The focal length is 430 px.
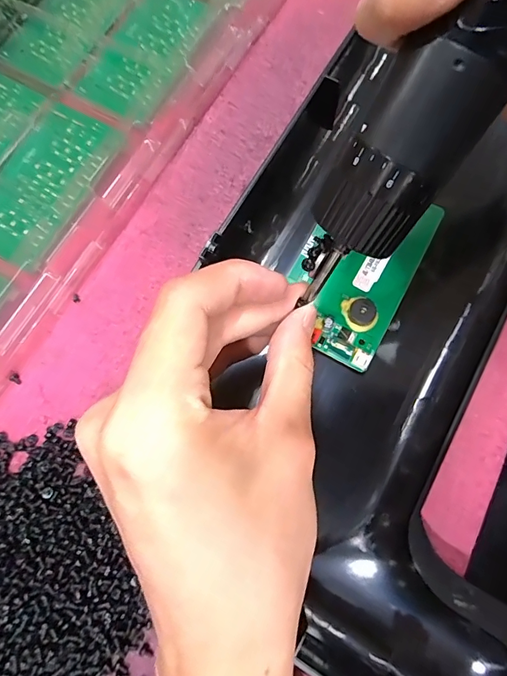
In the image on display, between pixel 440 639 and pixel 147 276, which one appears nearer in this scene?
pixel 440 639

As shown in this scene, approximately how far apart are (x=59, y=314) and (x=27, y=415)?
0.191ft

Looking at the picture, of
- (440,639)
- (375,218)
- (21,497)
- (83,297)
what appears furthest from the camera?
(83,297)

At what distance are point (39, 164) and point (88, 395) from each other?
5.91 inches

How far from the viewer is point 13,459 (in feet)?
0.753

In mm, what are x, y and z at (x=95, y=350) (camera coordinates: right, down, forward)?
(-90, 7, 243)

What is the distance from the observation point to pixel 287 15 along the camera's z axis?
0.291 meters

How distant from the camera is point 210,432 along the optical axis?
120mm

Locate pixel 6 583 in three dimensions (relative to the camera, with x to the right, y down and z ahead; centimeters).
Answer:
(-11.1, 11.0, 20.0)

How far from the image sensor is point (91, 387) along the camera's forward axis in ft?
0.779

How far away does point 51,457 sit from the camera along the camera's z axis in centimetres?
22.7

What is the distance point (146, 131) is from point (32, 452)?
204 millimetres

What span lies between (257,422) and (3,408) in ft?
0.566

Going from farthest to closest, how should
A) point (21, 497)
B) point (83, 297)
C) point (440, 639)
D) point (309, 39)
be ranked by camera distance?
point (309, 39) > point (83, 297) > point (21, 497) > point (440, 639)

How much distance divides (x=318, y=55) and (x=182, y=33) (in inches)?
3.73

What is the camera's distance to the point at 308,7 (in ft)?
0.956

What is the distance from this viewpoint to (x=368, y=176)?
13.0cm

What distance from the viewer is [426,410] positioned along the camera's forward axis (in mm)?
222

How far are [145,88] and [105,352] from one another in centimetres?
17.6

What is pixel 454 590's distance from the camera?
192 millimetres

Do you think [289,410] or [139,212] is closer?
[289,410]

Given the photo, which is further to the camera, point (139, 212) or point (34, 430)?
point (139, 212)

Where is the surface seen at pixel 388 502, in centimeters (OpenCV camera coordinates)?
(6.5, 7.9, 21.4)
